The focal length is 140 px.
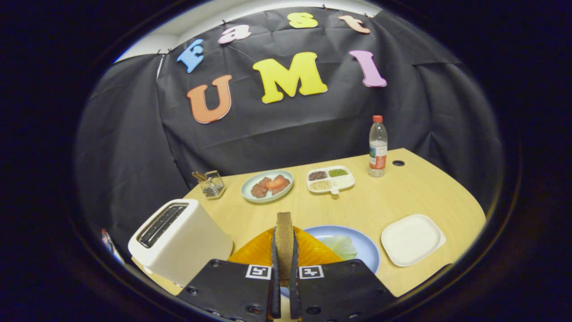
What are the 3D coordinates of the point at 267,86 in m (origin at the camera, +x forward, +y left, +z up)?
(0.655, 0.121, 0.475)

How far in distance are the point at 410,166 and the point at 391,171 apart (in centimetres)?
11.8

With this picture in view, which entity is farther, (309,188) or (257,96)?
(257,96)

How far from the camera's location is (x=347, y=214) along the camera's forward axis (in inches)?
12.92

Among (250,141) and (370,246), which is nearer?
(370,246)

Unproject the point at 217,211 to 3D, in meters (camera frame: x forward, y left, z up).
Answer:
(0.436, 0.256, -0.190)

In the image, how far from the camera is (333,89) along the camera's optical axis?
0.640m

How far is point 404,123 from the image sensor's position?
64.2 centimetres

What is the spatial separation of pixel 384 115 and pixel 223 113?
3.044 feet

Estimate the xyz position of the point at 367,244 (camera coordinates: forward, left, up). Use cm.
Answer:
(19.8, -14.5, -17.2)

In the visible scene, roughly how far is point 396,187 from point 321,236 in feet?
1.048

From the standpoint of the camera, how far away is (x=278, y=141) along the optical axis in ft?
2.504

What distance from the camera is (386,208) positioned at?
30.4 centimetres

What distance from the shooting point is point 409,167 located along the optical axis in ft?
1.453

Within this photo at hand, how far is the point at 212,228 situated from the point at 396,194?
492 millimetres

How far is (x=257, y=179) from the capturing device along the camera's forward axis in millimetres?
606

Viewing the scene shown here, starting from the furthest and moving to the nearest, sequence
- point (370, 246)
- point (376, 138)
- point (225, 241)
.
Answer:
point (376, 138)
point (225, 241)
point (370, 246)

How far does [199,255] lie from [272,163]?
2.241ft

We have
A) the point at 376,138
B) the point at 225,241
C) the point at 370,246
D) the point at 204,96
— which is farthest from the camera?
the point at 204,96

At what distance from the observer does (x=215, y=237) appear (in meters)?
0.222

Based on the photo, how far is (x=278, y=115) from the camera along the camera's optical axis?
713 millimetres

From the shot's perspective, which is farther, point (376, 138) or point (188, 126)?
point (188, 126)

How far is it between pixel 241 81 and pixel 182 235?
0.830 metres
